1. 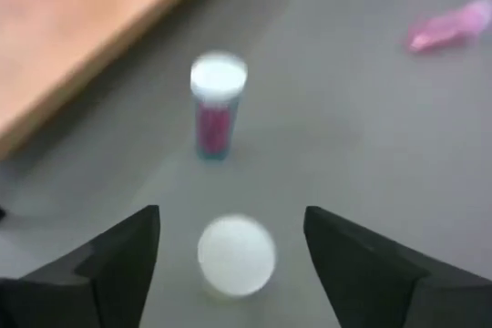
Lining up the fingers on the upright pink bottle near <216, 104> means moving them 6 mm left and 34 mm up.
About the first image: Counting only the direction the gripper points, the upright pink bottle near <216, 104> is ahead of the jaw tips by 53 mm.
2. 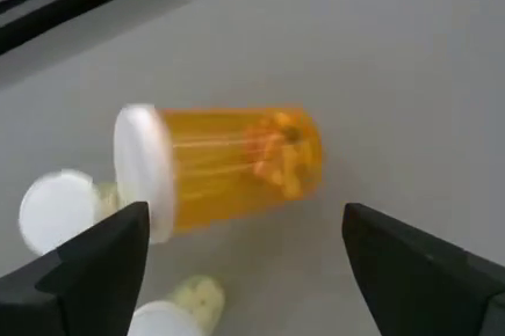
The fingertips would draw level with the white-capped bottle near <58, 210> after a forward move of 5 mm.
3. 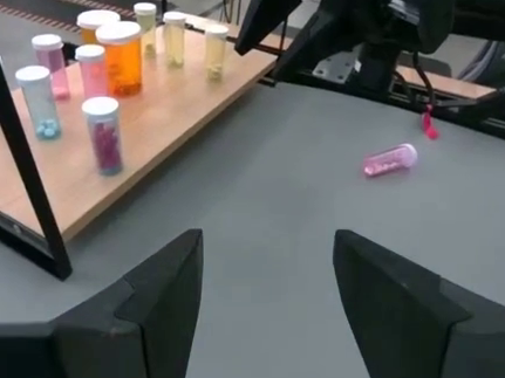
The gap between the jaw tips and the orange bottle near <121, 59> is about 337 mm.
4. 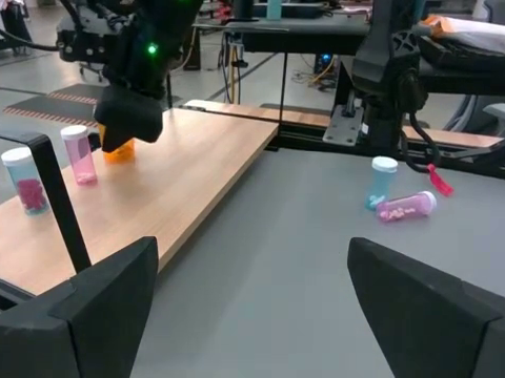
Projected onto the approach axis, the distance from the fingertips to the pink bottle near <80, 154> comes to 257 mm.
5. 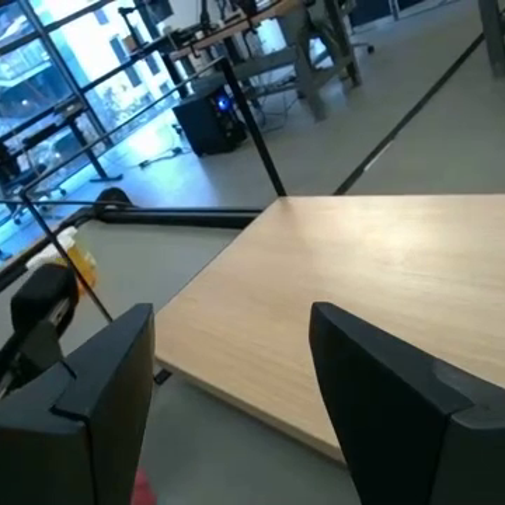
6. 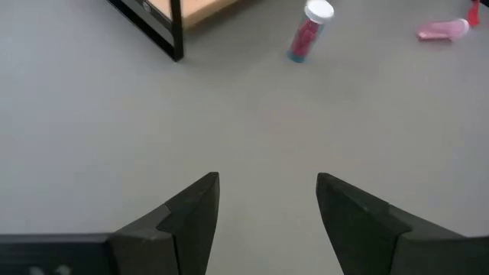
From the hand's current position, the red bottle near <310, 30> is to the right.
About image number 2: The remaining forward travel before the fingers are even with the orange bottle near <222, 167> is 18 mm.
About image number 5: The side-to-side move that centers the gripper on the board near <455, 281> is 112 mm right.
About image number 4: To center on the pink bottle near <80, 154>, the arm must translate left.
